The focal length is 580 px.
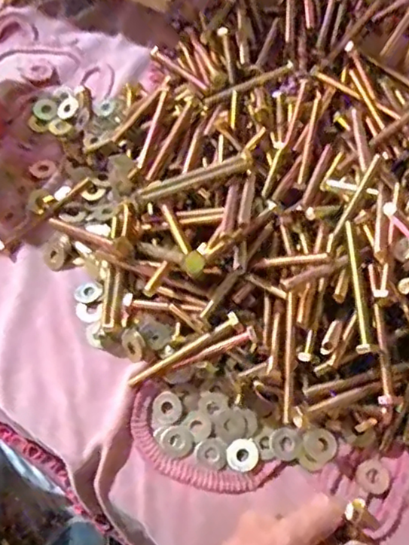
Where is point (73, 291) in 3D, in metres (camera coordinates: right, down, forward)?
(-0.117, 0.018, 0.527)

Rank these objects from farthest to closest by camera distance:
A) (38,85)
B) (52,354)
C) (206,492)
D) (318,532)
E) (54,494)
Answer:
(54,494) > (38,85) > (52,354) > (206,492) > (318,532)

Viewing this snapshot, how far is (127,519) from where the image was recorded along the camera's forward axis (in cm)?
45.9

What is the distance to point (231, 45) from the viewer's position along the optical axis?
0.619 metres

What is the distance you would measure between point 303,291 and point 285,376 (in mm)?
67

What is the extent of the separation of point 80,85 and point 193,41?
13.3 cm

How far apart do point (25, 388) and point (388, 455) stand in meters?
0.297

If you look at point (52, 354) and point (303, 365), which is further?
point (52, 354)

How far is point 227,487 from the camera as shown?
0.444 meters

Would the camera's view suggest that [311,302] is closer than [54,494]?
Yes

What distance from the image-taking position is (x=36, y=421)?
473 millimetres

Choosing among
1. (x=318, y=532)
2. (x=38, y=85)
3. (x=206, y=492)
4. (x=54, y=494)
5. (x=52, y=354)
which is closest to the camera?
(x=318, y=532)

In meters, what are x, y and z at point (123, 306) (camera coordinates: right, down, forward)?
(-0.068, 0.029, 0.491)

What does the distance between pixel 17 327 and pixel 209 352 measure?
0.174m

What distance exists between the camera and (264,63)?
0.617 m

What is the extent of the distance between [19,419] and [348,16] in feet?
1.759

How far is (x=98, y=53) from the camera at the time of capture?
0.654 m

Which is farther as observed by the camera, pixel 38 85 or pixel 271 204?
pixel 38 85

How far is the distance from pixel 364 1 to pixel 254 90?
183 millimetres

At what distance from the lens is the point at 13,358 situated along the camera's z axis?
19.52 inches

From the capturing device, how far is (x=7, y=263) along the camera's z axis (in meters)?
0.544

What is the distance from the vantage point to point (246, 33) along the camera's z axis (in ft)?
2.075

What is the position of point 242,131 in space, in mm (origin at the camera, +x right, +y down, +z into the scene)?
(38, -136, 568)
